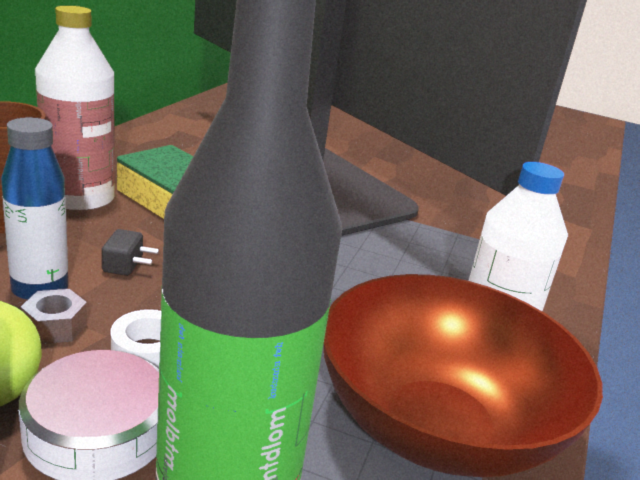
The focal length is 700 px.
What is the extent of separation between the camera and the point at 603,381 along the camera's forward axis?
200.9 centimetres

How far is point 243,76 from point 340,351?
263 millimetres

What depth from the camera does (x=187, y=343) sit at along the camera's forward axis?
0.962 feet

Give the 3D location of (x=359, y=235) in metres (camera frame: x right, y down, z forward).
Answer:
(0.040, -0.005, 0.711)

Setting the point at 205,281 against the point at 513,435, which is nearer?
the point at 205,281

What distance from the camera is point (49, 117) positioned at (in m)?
0.639

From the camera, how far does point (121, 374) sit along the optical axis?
42.6 centimetres

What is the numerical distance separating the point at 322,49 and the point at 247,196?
456 millimetres

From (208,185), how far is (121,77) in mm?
980

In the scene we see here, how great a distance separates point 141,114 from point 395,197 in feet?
2.124

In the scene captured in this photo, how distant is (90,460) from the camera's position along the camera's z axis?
1.248ft

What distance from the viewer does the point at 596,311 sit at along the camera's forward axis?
641 mm

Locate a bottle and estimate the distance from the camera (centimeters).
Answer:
(34, 210), 50.6 centimeters

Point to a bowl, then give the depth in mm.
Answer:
(459, 374), 518 mm

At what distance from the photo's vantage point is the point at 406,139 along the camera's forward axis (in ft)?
2.134

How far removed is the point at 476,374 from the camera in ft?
1.693

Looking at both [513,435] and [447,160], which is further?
[447,160]

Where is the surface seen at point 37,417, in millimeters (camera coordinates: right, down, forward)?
(-156, 98, 386)

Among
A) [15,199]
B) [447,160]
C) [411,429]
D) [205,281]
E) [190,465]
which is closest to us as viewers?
[205,281]
